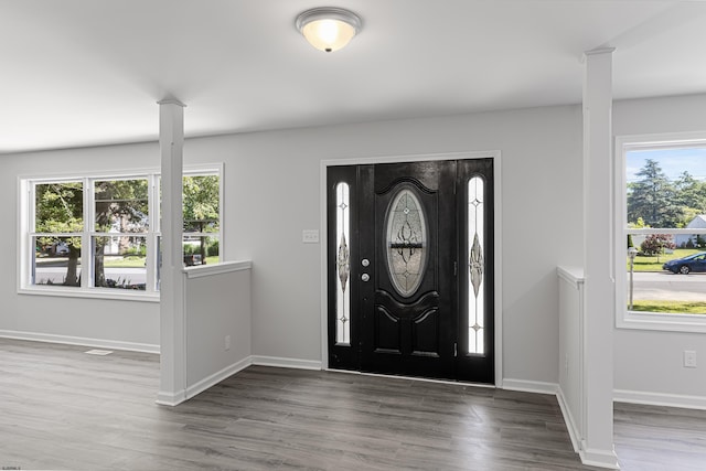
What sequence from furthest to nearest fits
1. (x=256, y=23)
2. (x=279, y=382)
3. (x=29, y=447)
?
(x=279, y=382) > (x=29, y=447) > (x=256, y=23)

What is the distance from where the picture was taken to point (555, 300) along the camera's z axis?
3.78 m

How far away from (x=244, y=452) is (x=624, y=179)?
3546 millimetres

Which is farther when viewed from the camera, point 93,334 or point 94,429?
point 93,334

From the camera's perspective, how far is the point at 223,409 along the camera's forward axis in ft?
11.2

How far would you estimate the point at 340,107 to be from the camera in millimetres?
3797

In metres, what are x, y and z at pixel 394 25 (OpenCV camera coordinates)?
(0.21, -1.08, 2.29)

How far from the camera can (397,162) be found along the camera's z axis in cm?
418

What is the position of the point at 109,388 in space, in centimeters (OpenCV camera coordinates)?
(-211, 133, 385)

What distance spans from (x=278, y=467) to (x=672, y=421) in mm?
2775

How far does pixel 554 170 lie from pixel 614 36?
1.50 metres

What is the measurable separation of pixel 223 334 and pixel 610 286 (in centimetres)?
323

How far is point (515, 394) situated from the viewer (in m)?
3.73

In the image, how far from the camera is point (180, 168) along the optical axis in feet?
11.9

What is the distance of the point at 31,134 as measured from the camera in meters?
4.75

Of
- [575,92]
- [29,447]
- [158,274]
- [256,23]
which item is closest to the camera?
[256,23]

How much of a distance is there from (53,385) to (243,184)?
2.52 m

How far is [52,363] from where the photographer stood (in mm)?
4605

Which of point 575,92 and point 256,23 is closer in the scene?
point 256,23

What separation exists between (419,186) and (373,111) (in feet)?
2.63

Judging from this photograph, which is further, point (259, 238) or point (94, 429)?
point (259, 238)

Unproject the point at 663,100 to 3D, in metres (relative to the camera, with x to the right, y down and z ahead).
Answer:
(2.47, -1.07, 3.53)

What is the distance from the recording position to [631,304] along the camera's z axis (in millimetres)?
3672
